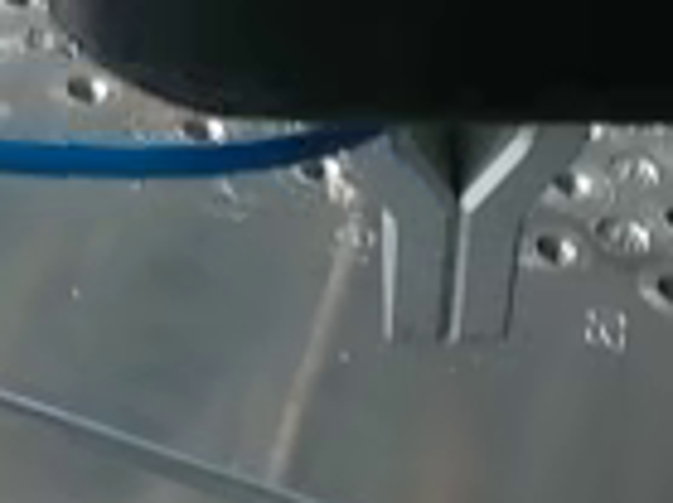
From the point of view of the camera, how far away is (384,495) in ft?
0.607

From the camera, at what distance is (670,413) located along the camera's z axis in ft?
0.690

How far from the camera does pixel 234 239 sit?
0.713 ft

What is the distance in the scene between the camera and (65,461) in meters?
0.178

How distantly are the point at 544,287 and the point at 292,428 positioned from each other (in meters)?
0.055

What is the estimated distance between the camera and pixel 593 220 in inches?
9.55

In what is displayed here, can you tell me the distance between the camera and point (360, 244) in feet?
0.735

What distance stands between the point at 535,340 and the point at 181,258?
53mm

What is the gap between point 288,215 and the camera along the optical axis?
22.5 cm

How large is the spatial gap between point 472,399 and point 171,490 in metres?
0.047

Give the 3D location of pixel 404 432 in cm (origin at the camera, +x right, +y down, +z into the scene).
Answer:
(0.9, 2.4, 19.4)

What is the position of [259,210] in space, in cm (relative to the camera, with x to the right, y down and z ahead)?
(-1.2, -0.6, 22.4)

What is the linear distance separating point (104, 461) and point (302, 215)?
2.38 inches

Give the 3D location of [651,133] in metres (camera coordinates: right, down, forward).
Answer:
(0.057, -0.022, 0.268)

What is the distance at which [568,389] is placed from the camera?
0.209m

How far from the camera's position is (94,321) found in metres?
0.197
